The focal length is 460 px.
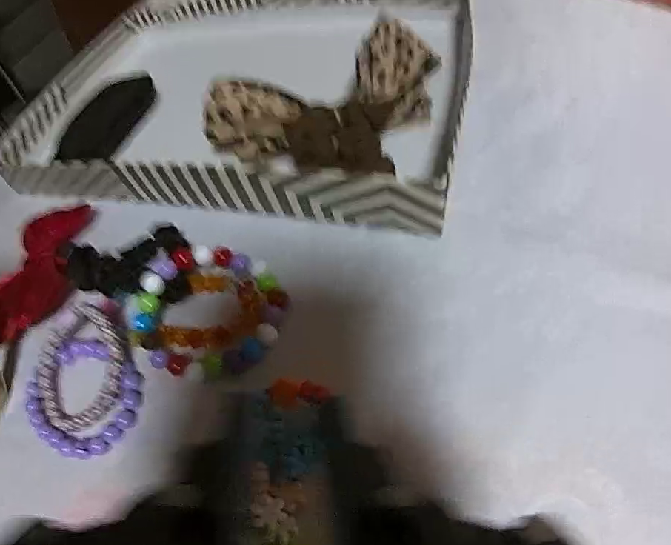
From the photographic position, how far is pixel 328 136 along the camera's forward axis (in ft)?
0.684

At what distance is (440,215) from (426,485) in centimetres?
11.2

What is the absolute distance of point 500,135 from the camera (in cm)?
24.6

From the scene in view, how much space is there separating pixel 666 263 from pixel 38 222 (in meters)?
0.368

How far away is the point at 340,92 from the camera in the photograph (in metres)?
0.285

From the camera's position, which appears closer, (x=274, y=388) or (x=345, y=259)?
(x=274, y=388)

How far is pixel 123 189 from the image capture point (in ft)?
0.823

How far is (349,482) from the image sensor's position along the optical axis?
0.280 ft

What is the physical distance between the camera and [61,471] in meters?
0.171

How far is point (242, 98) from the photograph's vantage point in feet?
0.775

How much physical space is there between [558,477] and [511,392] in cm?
4.0

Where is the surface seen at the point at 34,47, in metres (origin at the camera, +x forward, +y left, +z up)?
(1.877, 1.613, 1.286)

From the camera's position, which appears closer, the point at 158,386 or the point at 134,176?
the point at 158,386

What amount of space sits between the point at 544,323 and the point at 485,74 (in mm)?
187

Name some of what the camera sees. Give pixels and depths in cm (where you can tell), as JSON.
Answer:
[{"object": "striped tray", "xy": [210, 189], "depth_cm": 22.7}, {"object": "leopard bow", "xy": [329, 112], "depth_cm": 23.1}, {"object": "multicoloured bead bracelet", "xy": [218, 304]}]

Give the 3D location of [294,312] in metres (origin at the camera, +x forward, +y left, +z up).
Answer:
(0.202, 0.018, -0.018)

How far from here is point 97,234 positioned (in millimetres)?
251
